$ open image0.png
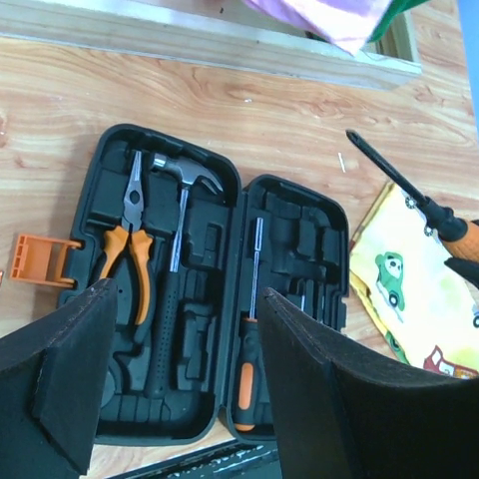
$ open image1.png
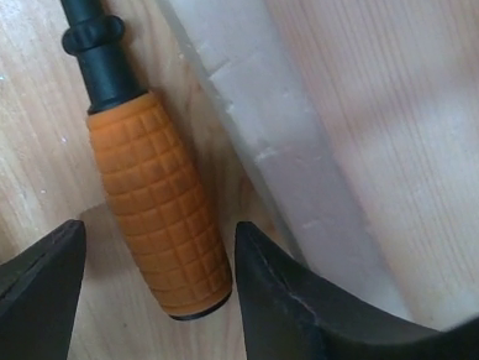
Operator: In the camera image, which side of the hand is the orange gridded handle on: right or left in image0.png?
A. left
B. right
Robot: B
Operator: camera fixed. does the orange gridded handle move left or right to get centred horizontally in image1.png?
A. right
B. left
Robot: A
